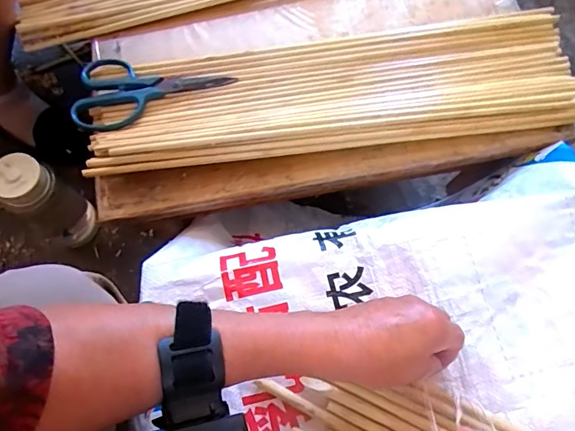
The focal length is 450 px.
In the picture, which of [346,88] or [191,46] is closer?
[346,88]

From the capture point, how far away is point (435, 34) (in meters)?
0.535

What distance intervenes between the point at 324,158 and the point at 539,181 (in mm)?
224

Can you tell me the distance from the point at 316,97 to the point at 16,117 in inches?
20.92

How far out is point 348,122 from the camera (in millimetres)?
494

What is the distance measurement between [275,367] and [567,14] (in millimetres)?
877

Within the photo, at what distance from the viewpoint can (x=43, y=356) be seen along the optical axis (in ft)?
0.750

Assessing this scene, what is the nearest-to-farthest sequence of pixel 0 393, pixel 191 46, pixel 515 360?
pixel 0 393 → pixel 515 360 → pixel 191 46

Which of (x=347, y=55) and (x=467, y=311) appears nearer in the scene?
(x=467, y=311)

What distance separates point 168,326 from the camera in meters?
0.264

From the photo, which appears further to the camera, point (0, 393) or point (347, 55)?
point (347, 55)

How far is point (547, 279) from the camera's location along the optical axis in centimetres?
39.1

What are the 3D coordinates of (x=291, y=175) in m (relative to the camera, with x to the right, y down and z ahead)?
(0.005, -0.045, 0.507)

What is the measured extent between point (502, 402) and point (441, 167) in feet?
0.846

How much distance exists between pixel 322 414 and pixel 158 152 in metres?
0.303

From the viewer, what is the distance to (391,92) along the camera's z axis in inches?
20.23

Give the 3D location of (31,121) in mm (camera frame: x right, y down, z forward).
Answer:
(-423, -155, 759)

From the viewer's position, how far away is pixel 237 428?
10.46 inches

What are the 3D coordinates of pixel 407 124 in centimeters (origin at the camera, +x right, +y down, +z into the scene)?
(13.2, -9.9, 49.3)

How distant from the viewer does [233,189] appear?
49.9 cm

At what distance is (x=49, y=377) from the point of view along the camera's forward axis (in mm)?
228

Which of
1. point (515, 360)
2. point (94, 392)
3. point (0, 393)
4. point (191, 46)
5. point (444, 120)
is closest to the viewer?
point (0, 393)

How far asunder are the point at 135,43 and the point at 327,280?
0.407m
